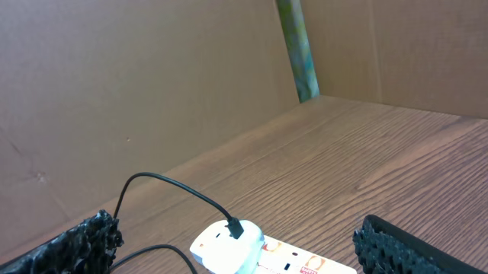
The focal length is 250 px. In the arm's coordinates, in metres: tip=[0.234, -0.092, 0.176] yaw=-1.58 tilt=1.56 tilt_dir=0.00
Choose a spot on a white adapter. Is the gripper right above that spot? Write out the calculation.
White adapter: pixel (229, 255)
Spot straight below the gripper: below the picture
Gap right in the picture: about -0.062 m
Gap up in the picture: about 0.110 m
Picture right, in the arm's axes = (cos(yaw), sin(yaw)) = (cos(-1.58), sin(-1.58)) = (-0.009, -1.000)
Picture up, in the arm's axes = (-sin(yaw), cos(yaw)) = (1.000, -0.009)
Move = gap right * picture right + gap up * picture up = -0.062 * (-0.009, -1.000) + 0.110 * (1.000, -0.009) = (0.111, 0.061) m
Goal = tip + move = (0.234, -0.092) + (0.111, 0.061) = (0.345, -0.031) m
Distance to move = sqrt(0.111^2 + 0.061^2) = 0.127 m
Lined up (within 0.02 m)? 0.127 >= 0.02, so no
